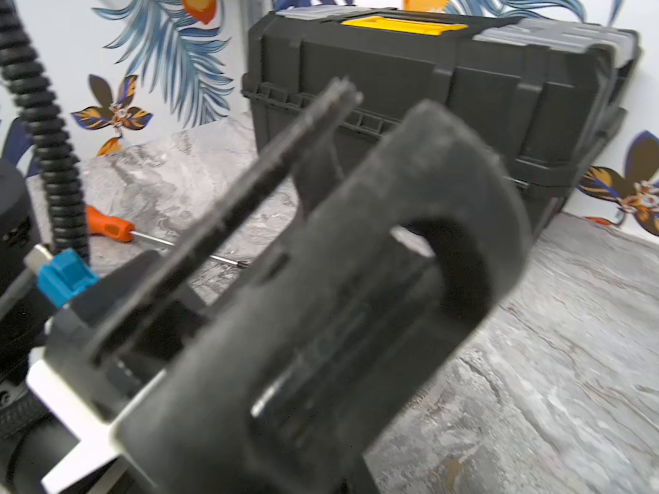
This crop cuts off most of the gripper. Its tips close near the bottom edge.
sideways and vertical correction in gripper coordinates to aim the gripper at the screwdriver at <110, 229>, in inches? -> 8.4 left / 2.7 down
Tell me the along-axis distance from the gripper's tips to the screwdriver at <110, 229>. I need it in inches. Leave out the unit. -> 12.5
